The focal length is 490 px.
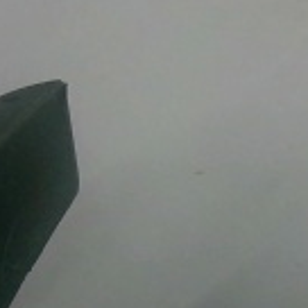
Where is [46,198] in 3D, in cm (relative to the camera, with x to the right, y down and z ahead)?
(-1.9, 0.8, 9.7)

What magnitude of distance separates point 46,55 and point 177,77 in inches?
2.05

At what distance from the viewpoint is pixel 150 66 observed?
18.9cm

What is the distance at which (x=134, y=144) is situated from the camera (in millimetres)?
166

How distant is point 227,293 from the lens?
13.1cm

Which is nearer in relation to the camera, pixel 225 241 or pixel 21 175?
pixel 21 175

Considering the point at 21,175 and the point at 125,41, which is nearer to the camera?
the point at 21,175

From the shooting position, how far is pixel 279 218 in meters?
0.14

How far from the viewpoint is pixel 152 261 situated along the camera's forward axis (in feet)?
0.46

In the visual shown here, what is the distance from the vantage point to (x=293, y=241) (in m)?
0.14

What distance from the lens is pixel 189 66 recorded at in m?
0.19

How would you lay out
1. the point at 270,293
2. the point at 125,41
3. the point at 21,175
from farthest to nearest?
the point at 125,41 > the point at 270,293 > the point at 21,175

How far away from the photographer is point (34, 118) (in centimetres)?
9.2

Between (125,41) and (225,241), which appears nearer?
(225,241)

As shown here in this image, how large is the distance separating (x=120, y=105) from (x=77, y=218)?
0.05m

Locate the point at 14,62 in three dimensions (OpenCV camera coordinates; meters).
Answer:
(-0.051, -0.035, 0.196)

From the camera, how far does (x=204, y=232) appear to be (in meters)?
0.14

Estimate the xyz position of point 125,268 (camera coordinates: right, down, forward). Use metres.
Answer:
(-0.007, 0.031, 0.139)

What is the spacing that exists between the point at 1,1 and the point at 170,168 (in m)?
0.12

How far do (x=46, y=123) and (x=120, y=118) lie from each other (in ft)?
0.26

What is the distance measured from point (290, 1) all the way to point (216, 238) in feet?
0.40

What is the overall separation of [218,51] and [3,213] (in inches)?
5.03

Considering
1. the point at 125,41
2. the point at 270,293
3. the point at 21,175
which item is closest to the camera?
the point at 21,175
